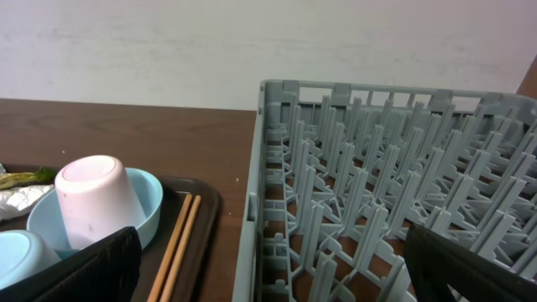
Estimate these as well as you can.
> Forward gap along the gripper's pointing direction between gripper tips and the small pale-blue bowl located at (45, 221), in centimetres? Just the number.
14.1
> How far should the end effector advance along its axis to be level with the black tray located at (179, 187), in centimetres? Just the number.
24.1
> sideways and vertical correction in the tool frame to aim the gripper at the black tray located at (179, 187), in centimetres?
left by 11.8 and down by 12.8
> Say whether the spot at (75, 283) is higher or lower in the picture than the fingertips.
Lower.
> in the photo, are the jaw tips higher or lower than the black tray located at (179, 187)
Lower.
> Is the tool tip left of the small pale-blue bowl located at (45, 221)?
No.
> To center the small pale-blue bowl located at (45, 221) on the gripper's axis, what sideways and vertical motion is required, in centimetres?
left by 22.0 and down by 10.4
